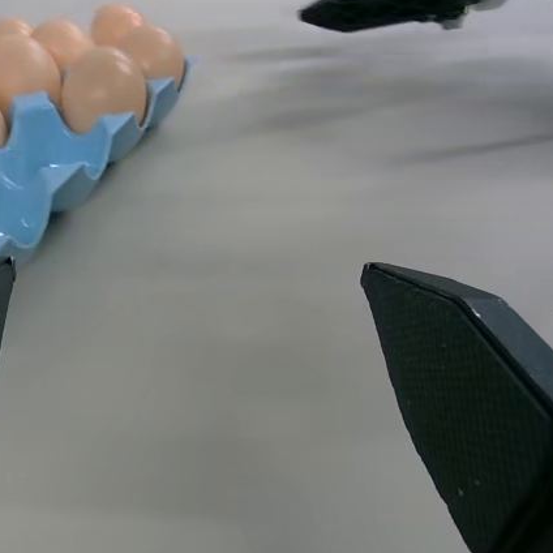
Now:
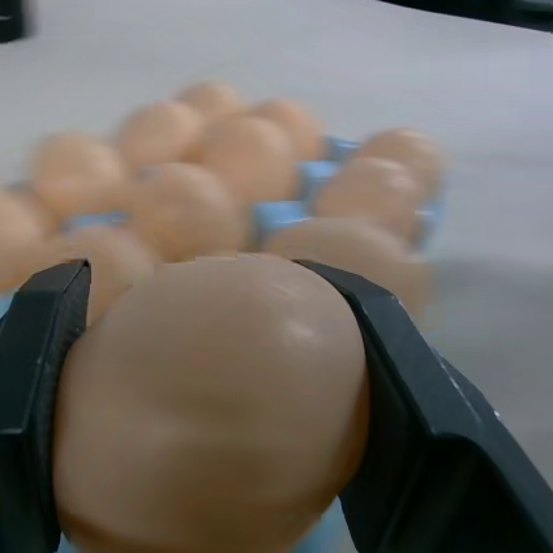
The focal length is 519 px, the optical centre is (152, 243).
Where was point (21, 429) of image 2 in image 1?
on the gripper
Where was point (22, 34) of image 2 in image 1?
out of view
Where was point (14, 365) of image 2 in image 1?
on the gripper
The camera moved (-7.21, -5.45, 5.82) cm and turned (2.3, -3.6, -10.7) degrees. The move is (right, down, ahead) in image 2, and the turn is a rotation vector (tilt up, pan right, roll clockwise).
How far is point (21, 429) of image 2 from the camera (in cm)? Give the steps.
Match in image 1: it moves with the camera, so can't triangulate
Depth by eye ≈ 5.7 cm
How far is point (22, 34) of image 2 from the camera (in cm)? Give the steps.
Match in image 1: out of view, so can't triangulate
Depth by eye ≈ 47.5 cm
